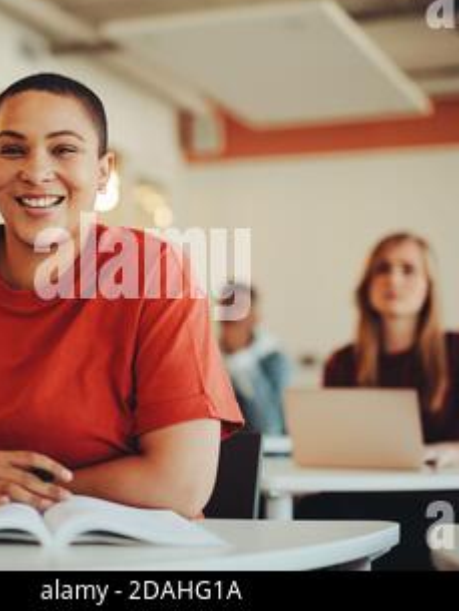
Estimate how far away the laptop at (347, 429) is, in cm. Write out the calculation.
Opposite edges: (287, 427), (422, 427)
Actual span: about 32.0 cm
Apparent span = 422 - 287 = 135 px
Focal length: about 1090 px
Distance from the camera = focal length * actual span / apparent span = 1090 * 32.0 / 135 = 258.4 cm
